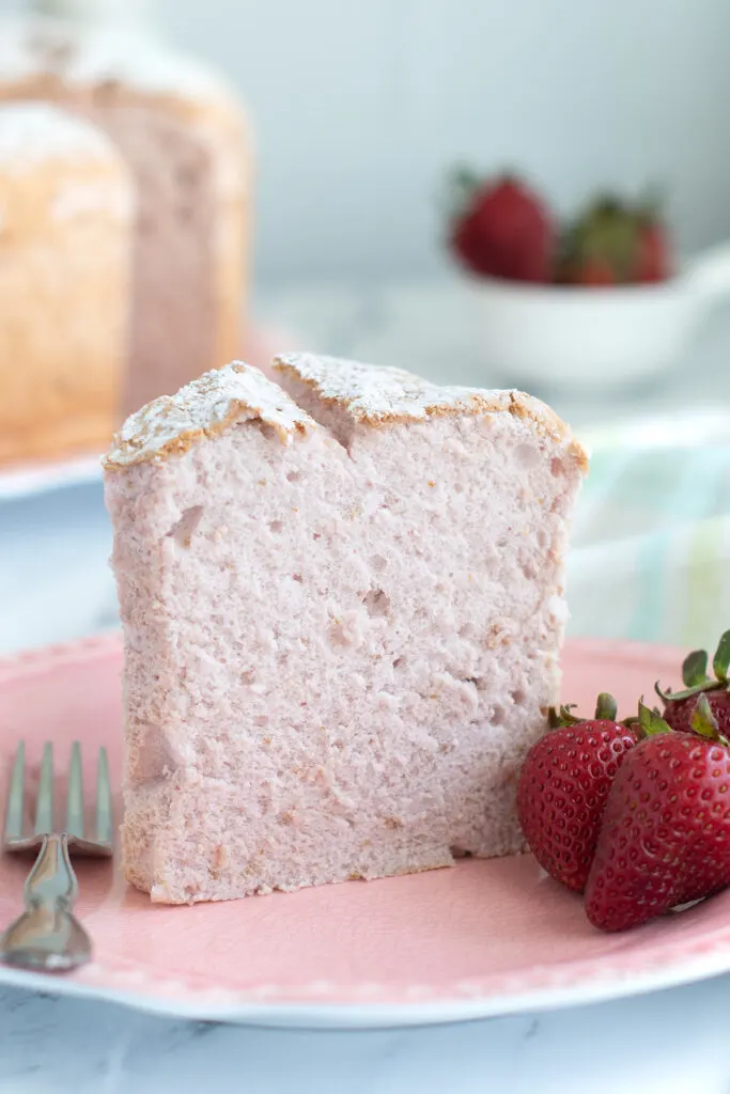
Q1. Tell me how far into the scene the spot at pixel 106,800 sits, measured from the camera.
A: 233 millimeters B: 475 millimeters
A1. B

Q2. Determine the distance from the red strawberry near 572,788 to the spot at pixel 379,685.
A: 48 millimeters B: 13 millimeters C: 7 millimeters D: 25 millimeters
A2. A

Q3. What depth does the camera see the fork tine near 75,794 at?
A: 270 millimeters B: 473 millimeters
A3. B

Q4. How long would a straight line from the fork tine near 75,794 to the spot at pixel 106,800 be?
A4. 7 millimeters

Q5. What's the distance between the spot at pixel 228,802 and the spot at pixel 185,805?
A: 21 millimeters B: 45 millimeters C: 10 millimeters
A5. C

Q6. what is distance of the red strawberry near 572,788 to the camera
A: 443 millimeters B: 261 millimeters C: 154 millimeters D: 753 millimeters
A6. A

